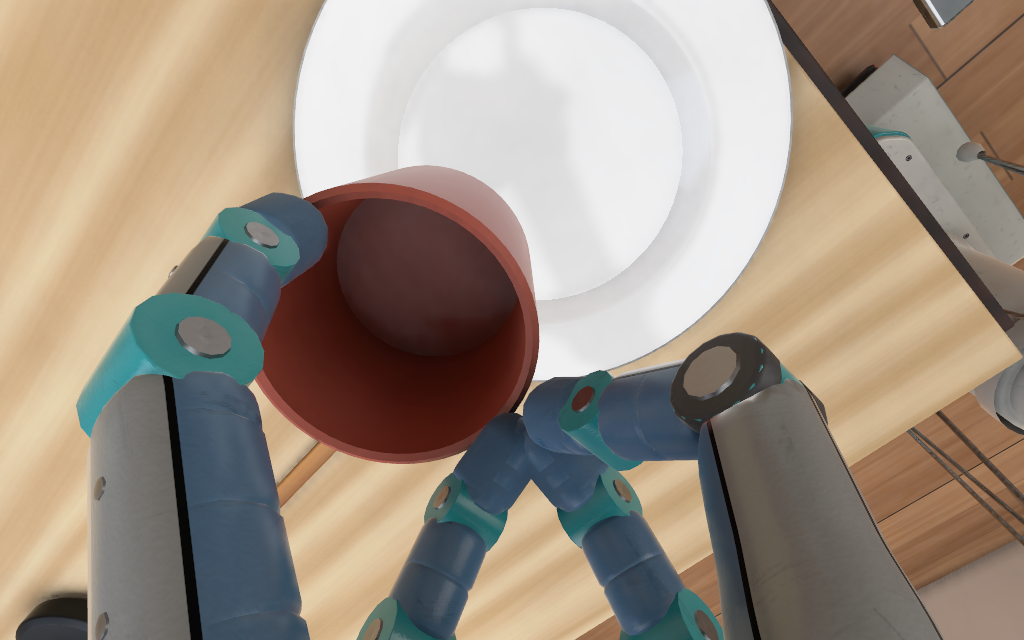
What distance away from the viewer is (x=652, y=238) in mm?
282

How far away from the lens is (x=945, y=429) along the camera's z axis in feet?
4.200

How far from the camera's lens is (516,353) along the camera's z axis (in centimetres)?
13.3

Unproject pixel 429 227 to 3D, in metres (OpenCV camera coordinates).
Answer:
(-0.025, -0.028, 0.158)

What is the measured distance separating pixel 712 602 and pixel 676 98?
5.681ft

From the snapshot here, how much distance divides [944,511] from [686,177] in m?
1.677

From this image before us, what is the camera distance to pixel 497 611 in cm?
43.6

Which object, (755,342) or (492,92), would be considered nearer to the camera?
(755,342)

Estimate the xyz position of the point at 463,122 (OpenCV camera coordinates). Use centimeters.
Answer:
(-2.4, -9.8, 25.7)

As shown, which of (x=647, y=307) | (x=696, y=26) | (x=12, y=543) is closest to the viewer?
(x=696, y=26)

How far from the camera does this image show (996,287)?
65.0cm

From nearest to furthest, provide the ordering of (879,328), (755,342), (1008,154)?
(755,342), (879,328), (1008,154)

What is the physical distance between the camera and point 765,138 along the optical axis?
0.813 ft

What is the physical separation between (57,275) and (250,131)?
15.2 centimetres

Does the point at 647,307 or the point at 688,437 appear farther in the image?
the point at 647,307

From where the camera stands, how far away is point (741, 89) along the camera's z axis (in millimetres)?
239

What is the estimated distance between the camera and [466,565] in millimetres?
106

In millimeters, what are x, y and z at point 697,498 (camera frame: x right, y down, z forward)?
(134, 129, 376)

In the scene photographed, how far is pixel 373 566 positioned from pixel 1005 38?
127.6cm

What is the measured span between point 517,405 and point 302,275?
2.69 inches

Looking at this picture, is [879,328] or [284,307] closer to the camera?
[284,307]

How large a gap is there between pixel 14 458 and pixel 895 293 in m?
0.585

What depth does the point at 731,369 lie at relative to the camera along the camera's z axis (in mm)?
68
